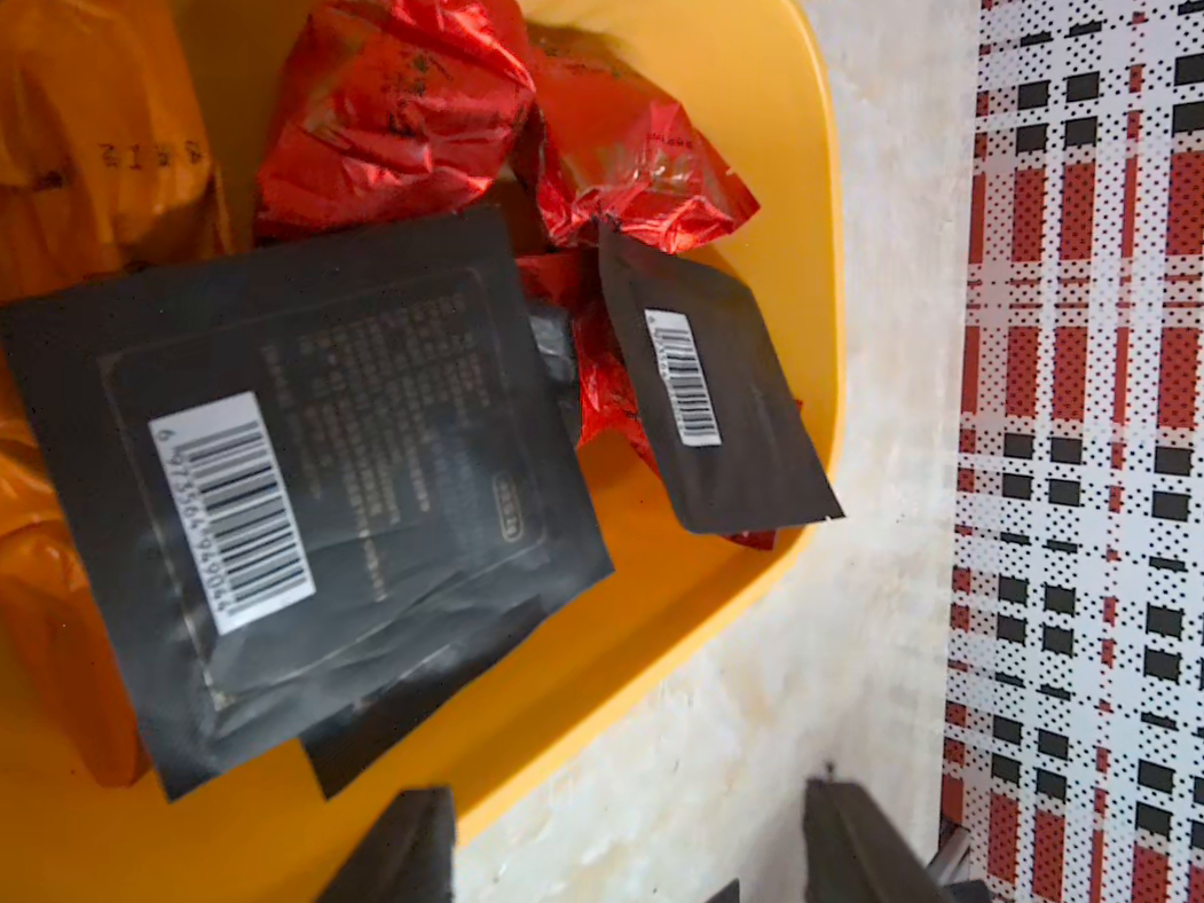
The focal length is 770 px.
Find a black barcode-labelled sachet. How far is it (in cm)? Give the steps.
Location: (213, 441)
Endpoints: (201, 406), (268, 615)
Size in the image = sqrt((268 - 201)**2 + (615 - 406)**2) = 219 px
Actual size ~ 3.6 cm
Distance = focal length * actual size / size in the image = 770 * 3.6 / 219 = 12.7 cm
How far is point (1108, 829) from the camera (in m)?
0.588
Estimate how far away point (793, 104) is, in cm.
24.0
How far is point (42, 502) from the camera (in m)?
0.135
